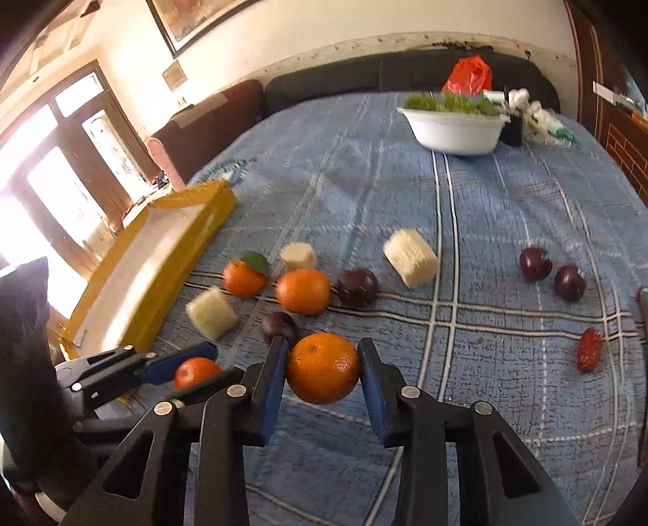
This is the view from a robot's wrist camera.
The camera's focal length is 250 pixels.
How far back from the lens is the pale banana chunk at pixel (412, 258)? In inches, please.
The pale banana chunk at pixel (412, 258) sits about 6.2 inches away.
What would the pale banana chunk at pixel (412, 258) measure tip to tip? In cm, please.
4.3 centimeters, roughly.
